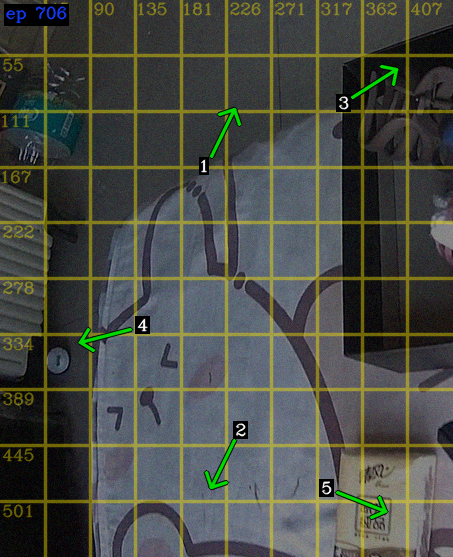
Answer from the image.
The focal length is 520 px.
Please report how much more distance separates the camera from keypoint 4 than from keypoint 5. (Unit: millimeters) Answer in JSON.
{"value_mm": 642}
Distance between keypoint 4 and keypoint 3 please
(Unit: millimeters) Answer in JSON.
{"value_mm": 744}
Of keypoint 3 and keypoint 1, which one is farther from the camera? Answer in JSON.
{"value": "keypoint 1"}
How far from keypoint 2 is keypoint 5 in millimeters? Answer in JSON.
{"value_mm": 166}
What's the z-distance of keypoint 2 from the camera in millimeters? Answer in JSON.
{"value_mm": 384}
